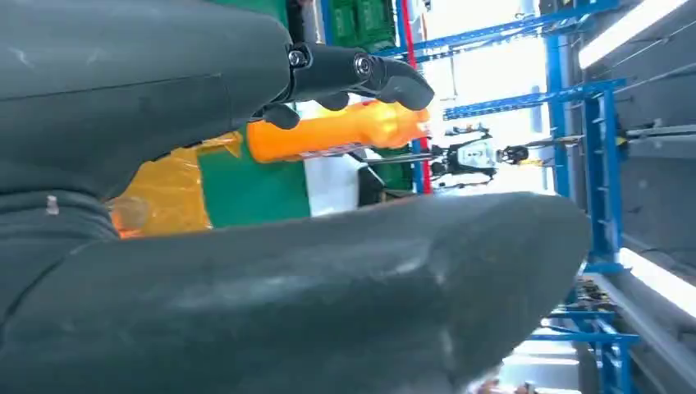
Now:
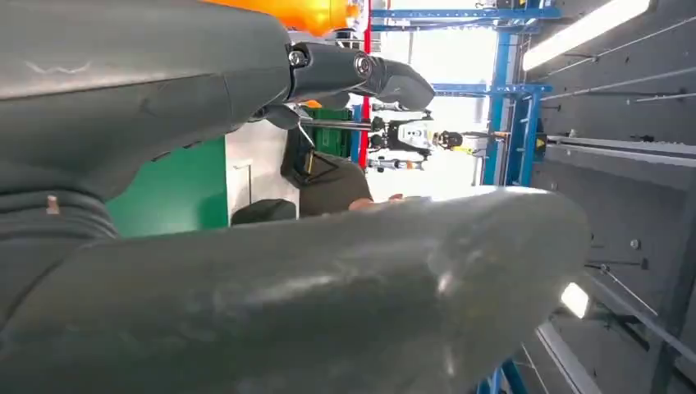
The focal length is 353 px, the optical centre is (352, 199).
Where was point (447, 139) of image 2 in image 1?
[512, 154]
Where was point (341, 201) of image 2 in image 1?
hidden
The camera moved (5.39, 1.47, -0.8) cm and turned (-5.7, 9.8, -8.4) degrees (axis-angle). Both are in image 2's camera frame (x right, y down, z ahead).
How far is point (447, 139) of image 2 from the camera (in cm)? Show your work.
Same point in image 1: (512, 154)
Lens distortion: small
With the camera's turn undone = (512, 154) rotated by (5.7, -9.8, 8.4) degrees = (453, 140)
Disparity in x = 453 - 447 = 6 px, too small to triangulate
Depth by eye ~ 311.7 cm
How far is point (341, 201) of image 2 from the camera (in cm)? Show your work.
Same point in image 1: hidden, so can't triangulate
Depth by eye ~ 136.3 cm
